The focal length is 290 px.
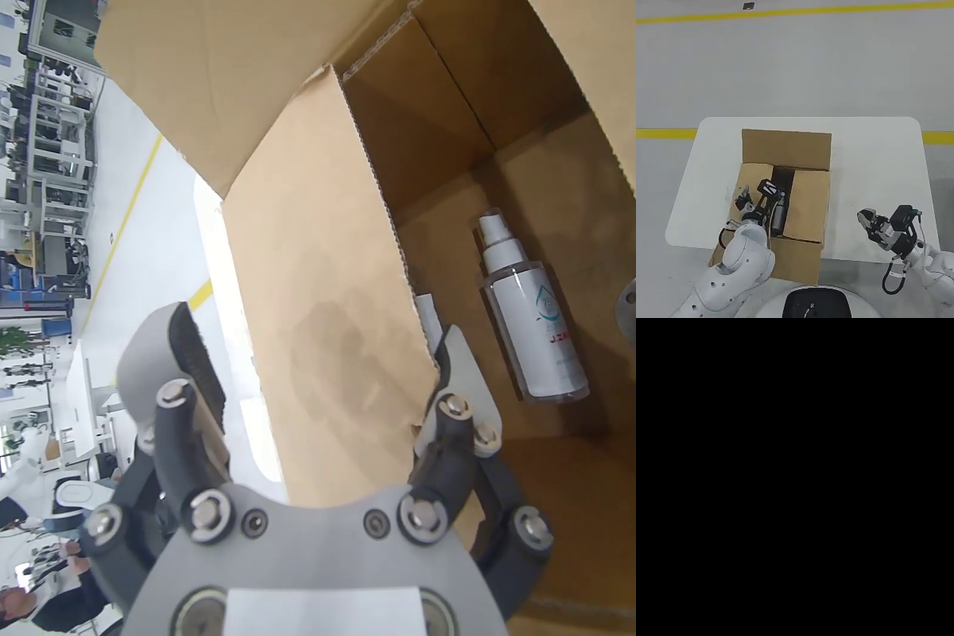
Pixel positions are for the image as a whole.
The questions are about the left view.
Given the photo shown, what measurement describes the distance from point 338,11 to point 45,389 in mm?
6632

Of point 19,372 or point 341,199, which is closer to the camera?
point 341,199

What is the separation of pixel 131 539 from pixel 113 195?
4099 millimetres

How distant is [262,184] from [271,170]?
1.1cm

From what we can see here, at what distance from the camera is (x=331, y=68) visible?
0.441 feet

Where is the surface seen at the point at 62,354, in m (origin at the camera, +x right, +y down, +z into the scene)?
(-4.322, 0.625, 4.676)

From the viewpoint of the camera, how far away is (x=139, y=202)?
260.2 centimetres

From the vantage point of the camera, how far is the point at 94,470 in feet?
10.710

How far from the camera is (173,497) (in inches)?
2.41

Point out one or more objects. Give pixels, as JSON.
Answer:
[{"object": "white spray bottle", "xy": [532, 325]}]

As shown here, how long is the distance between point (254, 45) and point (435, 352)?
0.167m

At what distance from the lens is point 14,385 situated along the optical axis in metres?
4.300

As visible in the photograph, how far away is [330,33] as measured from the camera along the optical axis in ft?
0.406

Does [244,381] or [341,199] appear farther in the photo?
[244,381]

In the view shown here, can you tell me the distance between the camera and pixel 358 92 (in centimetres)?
15.1

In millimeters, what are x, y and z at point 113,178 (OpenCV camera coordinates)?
(-2317, -1584, 3169)

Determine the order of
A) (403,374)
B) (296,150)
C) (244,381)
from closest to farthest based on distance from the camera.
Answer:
1. (403,374)
2. (296,150)
3. (244,381)

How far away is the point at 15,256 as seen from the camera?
3.727 meters
